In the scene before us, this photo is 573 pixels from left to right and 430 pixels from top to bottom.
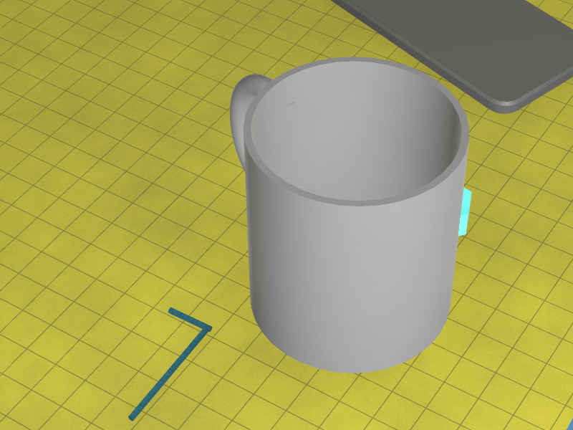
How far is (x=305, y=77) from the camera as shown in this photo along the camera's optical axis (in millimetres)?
571

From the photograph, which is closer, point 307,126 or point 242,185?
point 307,126

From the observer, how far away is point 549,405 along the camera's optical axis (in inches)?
22.35

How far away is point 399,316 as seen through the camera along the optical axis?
0.561 metres

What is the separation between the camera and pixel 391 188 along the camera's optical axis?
24.29 inches

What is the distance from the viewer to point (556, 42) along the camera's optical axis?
72.6cm

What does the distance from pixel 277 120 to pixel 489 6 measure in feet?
0.723

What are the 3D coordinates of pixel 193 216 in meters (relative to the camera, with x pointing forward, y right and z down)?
(0.648, -0.044, 0.001)

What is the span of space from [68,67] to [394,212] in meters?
0.274

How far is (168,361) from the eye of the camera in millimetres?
586

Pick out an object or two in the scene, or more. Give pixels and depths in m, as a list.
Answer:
- hex key [177, 362]: 0.582 m

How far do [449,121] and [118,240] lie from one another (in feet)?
0.561

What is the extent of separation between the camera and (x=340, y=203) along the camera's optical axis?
1.680 ft

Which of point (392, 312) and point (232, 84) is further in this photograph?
point (232, 84)

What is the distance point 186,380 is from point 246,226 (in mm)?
94

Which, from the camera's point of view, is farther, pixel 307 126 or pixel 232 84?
pixel 232 84

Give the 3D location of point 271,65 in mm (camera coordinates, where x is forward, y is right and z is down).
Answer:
(727, -8, -79)

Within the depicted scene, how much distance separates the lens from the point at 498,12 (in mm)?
745
